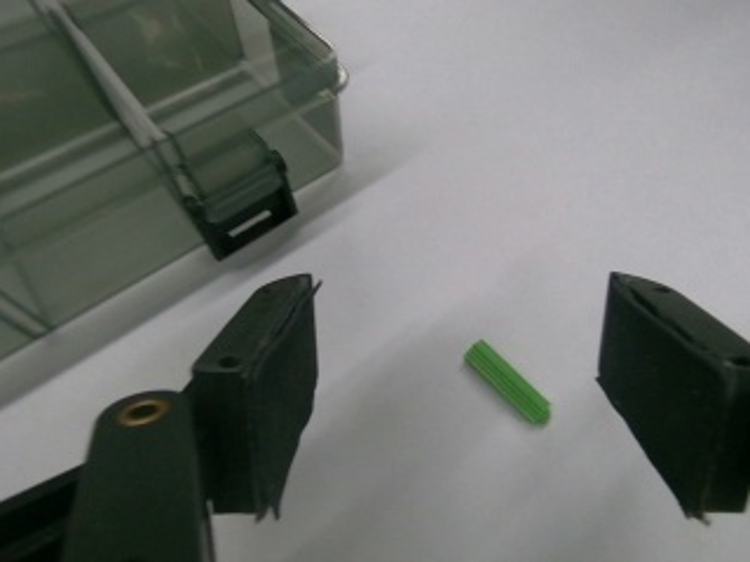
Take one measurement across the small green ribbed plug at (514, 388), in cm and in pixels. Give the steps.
Actual size ≈ 2.5 cm
Opposite edges: (471, 348), (546, 418)
Apparent size = √((546 − 471)² + (418 − 348)²) = 103 px
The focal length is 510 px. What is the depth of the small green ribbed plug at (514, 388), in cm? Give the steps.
Depth = focal length × actual size ÷ apparent size = 510 × 2.5 ÷ 103 = 12.4 cm
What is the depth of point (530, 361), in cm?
13.4
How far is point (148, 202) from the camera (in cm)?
11.8
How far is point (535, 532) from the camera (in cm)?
11.4
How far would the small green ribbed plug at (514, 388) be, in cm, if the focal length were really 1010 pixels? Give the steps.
Depth = focal length × actual size ÷ apparent size = 1010 × 2.5 ÷ 103 = 24.5 cm
